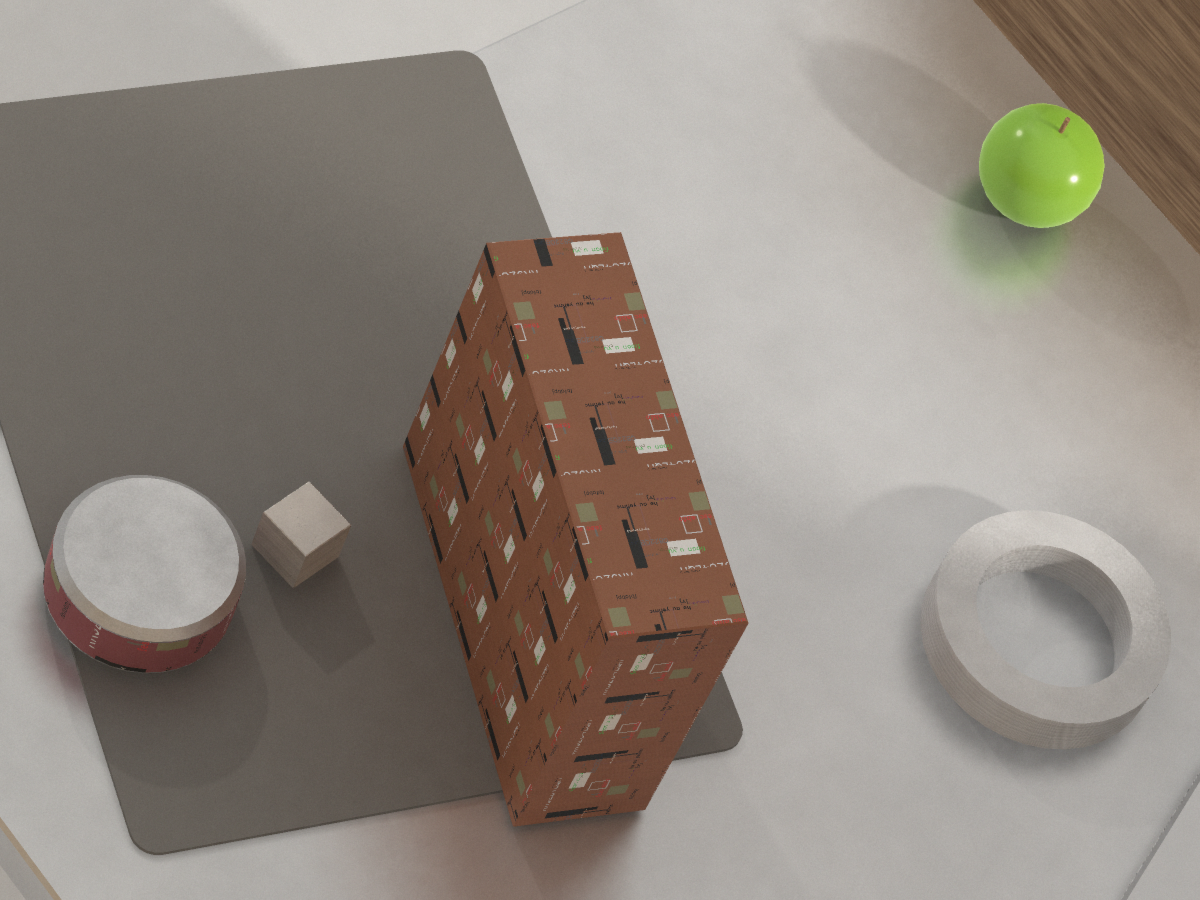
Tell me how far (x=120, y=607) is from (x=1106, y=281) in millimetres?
562

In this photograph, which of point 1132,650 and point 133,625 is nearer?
point 133,625

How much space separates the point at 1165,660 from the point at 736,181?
32.3 centimetres

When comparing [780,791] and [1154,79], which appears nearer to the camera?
[780,791]

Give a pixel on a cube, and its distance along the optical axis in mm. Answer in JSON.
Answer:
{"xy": [301, 534], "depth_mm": 2028}

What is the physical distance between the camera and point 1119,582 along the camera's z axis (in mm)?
2138

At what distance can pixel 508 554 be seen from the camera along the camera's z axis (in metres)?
1.980

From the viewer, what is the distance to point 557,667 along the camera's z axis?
193.6cm

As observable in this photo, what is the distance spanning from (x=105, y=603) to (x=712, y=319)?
0.366 meters

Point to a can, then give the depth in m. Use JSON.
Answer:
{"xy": [144, 574], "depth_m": 1.987}

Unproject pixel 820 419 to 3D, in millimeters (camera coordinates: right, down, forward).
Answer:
(104, -14, 2175)

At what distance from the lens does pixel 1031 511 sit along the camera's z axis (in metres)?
2.147

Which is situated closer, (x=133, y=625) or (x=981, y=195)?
(x=133, y=625)

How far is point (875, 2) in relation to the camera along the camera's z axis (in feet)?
7.640

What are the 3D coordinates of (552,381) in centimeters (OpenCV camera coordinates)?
(-2.0, -2.9, 193.9)

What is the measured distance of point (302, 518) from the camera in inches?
80.02

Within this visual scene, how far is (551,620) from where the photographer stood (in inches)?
76.28

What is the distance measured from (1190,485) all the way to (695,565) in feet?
1.286

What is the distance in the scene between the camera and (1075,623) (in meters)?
2.149
